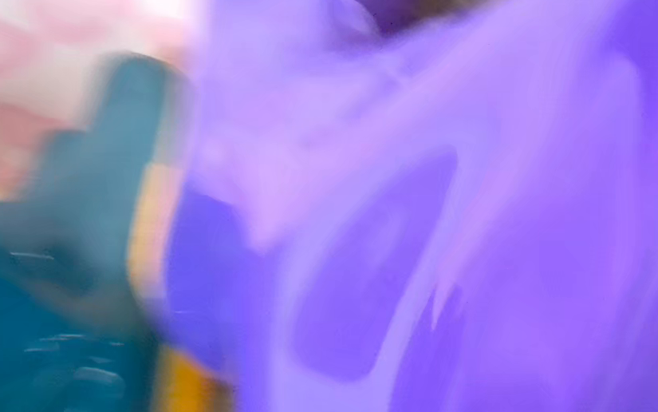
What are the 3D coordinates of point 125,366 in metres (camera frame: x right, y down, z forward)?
(-0.092, 0.072, 0.264)

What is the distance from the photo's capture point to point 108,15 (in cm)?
41.6

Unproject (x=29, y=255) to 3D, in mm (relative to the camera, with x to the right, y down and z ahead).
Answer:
(-126, 23, 261)

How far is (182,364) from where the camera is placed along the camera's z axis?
283 mm

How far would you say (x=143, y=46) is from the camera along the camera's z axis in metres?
0.437

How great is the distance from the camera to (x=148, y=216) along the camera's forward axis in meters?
0.293

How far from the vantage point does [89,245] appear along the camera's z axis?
282 millimetres

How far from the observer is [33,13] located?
415 millimetres

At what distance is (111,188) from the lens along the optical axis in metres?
0.306

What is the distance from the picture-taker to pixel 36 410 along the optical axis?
0.238 m

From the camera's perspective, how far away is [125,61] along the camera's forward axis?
14.19 inches
